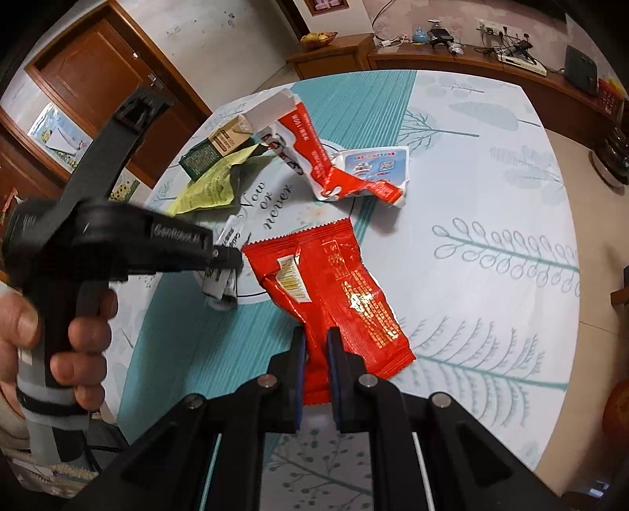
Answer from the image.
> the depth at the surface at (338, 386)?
7.6 centimetres.
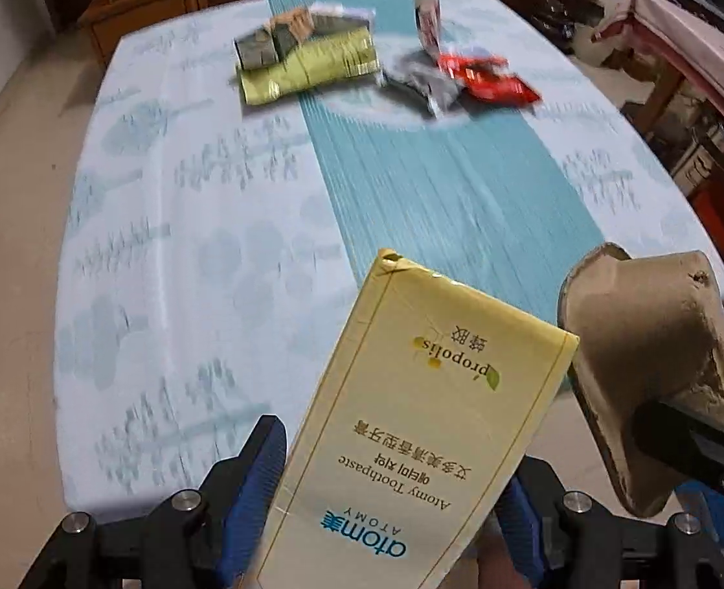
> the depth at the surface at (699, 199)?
97.6 centimetres.
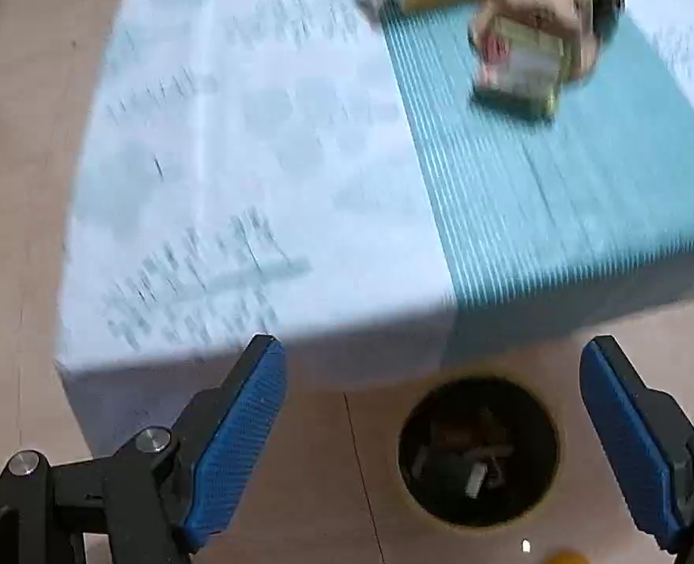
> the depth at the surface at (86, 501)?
7.3 centimetres.
